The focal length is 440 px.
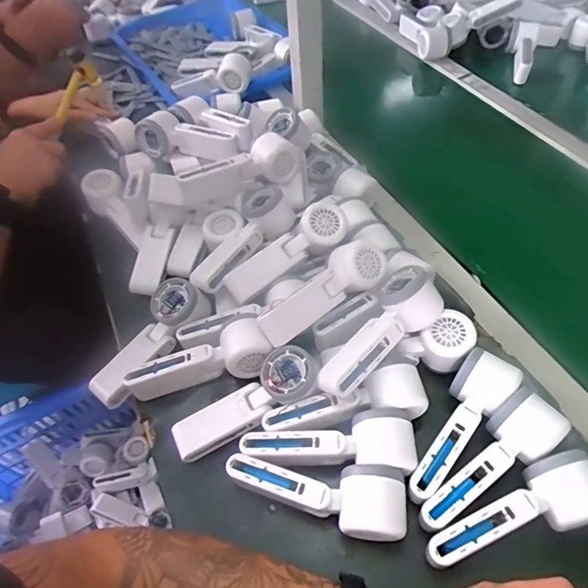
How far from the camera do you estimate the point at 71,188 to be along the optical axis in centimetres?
61.4

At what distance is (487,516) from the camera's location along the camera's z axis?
0.377m

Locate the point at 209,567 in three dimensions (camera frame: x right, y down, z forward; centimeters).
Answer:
(-6.6, 21.4, 34.8)

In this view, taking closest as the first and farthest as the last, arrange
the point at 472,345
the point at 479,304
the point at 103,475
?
the point at 472,345 → the point at 479,304 → the point at 103,475

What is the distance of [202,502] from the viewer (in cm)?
44.8

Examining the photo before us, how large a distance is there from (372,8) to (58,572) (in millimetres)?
1162

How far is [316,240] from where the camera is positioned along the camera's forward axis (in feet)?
1.753

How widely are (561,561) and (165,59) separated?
3.130ft

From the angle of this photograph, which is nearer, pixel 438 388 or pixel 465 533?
pixel 465 533

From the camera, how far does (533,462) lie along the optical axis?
40.2 centimetres

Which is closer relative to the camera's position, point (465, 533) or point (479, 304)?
point (465, 533)

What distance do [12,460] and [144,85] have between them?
0.785 meters

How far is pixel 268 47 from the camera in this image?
0.853m

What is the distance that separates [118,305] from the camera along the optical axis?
563 millimetres

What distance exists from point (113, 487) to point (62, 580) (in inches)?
24.00

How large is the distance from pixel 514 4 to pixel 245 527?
3.400ft

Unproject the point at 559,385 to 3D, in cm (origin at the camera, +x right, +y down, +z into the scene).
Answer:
(28.3, 9.8, 47.3)

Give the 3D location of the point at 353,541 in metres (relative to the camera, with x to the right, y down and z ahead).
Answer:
(0.055, 0.227, 0.407)

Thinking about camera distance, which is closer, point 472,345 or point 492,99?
point 472,345

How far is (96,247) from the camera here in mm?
620

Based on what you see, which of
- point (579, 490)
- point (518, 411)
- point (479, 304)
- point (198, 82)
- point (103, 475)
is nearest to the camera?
point (579, 490)

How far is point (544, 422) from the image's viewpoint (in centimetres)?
40.9

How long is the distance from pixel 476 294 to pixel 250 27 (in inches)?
28.69
